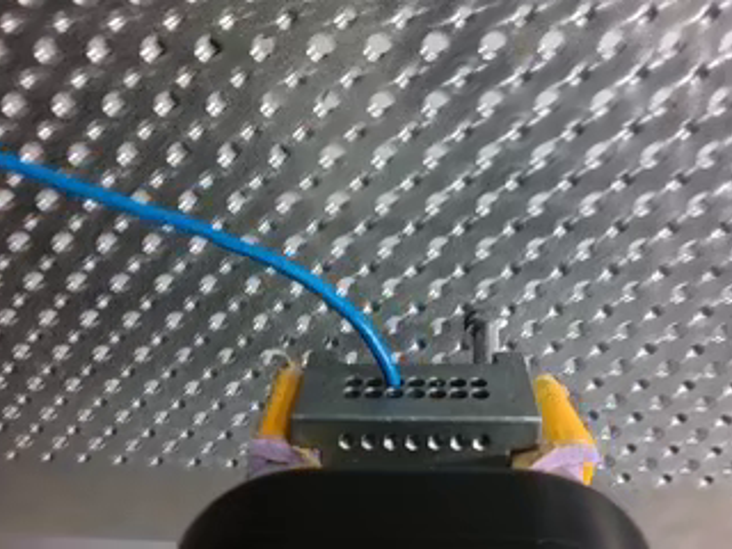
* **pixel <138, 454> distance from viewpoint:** 14.5 inches
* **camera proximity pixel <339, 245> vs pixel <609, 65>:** Pixel <609, 65>
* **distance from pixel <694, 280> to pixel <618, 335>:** 1.5 inches
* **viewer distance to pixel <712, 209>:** 10.1 inches
